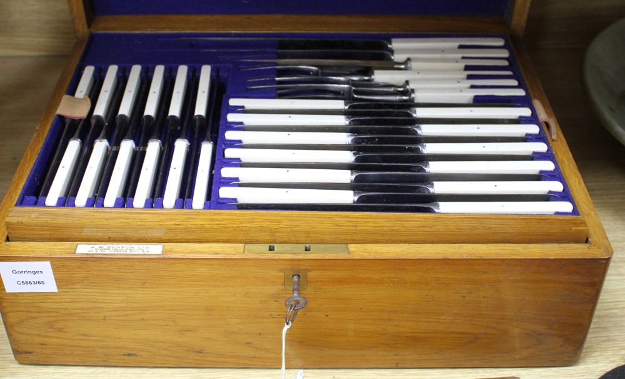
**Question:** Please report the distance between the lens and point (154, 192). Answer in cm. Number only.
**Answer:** 82.4

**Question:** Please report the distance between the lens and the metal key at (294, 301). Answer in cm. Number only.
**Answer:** 77.9

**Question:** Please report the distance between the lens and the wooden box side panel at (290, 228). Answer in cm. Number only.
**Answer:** 77.6

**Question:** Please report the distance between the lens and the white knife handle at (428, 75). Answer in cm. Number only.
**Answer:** 93.1

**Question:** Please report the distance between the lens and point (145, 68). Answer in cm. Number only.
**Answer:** 94.2

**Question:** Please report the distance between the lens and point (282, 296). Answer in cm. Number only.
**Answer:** 78.3

